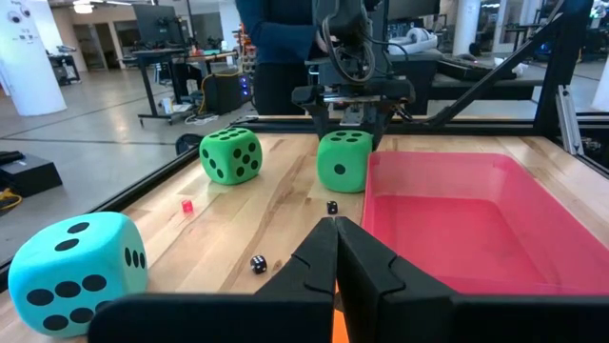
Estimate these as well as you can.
To reach the teal die near <79, 263> starting at the green die near <229, 149>, which would be the wrong way to move in the image, right or left? -> right
Would the green die near <229, 149> need a longer hook than the teal die near <79, 263> to pull it in to the camera? -> yes
To touch the teal die near <79, 263>, would the camera have to travel farther than the green die near <229, 149> is from it? -> no
After swapping the positions of the green die near <229, 149> and the teal die near <79, 263> in an editor, which side of the green die near <229, 149> is the teal die near <79, 263> on, right or left? -> right
A graduated filter darkens the photo progressively toward its top edge. Which of the green die near <229, 149> or the teal die near <79, 263> gets darkened more? -> the green die
